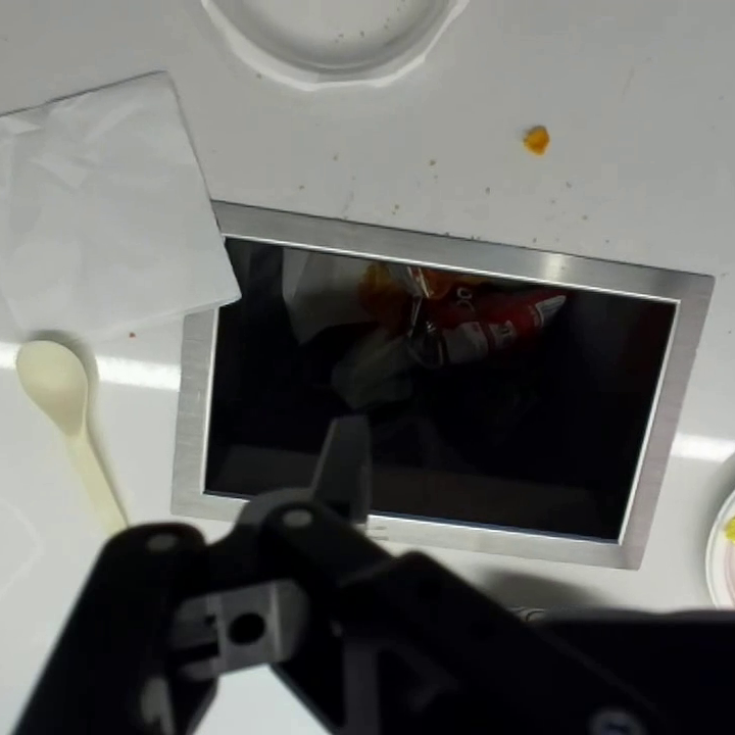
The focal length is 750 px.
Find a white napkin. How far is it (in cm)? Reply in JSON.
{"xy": [79, 180], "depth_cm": 38.9}
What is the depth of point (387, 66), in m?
0.373
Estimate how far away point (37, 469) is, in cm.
43.5
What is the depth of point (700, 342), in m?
0.426
